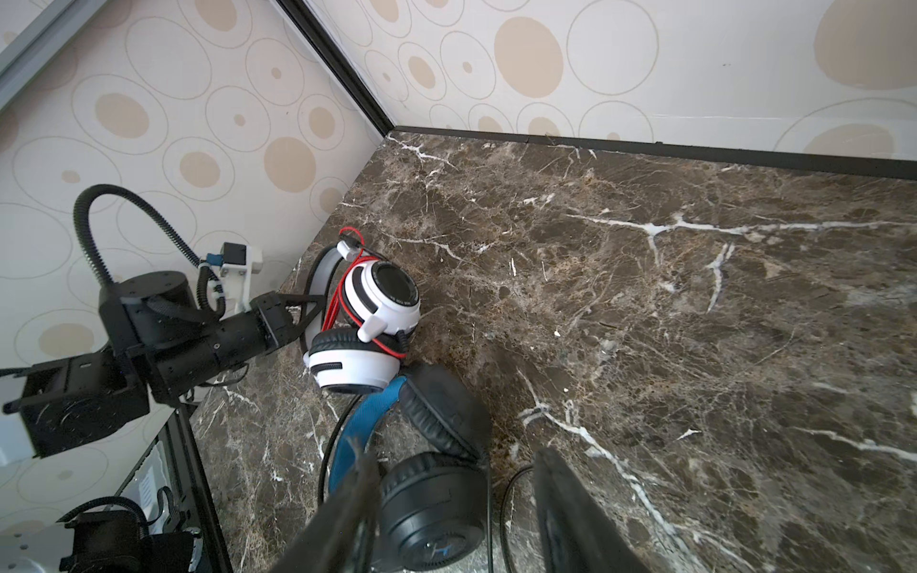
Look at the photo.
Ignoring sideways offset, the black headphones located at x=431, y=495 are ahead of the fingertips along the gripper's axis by 0.09 metres.
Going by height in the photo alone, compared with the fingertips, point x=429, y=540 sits lower.
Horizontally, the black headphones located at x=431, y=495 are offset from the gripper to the left.
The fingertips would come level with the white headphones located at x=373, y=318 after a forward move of 0.23 metres.
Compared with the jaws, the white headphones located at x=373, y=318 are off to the left.
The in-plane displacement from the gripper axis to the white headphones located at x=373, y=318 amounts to 0.09 metres to the left and 0.10 metres down.
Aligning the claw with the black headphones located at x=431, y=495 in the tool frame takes 0.02 metres to the left and 0.16 metres down.
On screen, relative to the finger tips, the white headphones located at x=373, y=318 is higher.
